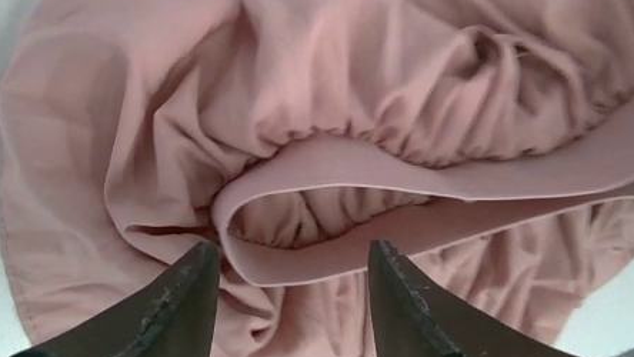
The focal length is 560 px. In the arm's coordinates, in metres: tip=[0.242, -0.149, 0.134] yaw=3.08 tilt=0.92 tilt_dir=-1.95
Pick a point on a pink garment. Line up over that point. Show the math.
Pink garment: pixel (457, 76)
Where the gripper would land: (226, 224)
Error right in the picture ~ 0.098 m
Error up in the picture ~ 0.059 m
Picture right, in the arm's axes = (cos(yaw), sin(yaw)) = (cos(3.08), sin(3.08)) = (-0.998, 0.062)
Picture up, in the arm's axes = (-sin(yaw), cos(yaw)) = (-0.062, -0.998)
Move = error right * picture right + error up * picture up = 0.098 * (-0.998, 0.062) + 0.059 * (-0.062, -0.998) = (-0.101, -0.053) m
New position = tip + move = (0.242, -0.149) + (-0.101, -0.053) = (0.141, -0.202) m
Distance to move = sqrt((-0.101)**2 + (-0.053)**2) = 0.114 m
Lined up before moving (within 0.02 m)? 0.114 >= 0.02, so no
